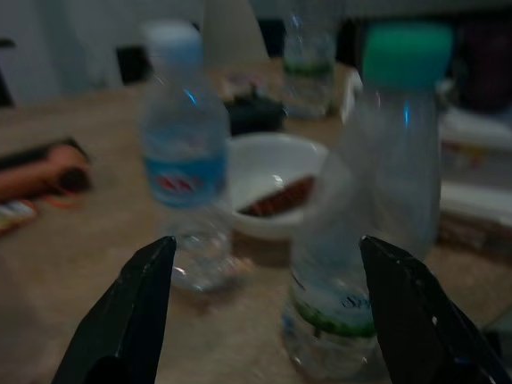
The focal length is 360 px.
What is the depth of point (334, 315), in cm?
21.0
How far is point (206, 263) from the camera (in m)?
0.292
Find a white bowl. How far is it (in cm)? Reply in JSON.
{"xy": [270, 165], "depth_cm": 42.5}
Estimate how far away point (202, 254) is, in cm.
28.4
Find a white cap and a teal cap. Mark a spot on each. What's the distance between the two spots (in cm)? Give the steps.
White cap: at (173, 42), depth ≈ 19.1 cm
Teal cap: at (408, 54), depth ≈ 13.0 cm
Offset in the image plane ≈ 10.3 cm
Depth offset = 19.1 - 13.0 = 6.1 cm
Total distance = √(offset in the image plane² + depth offset²) = √(10.3² + 6.1²) = 12.0 cm
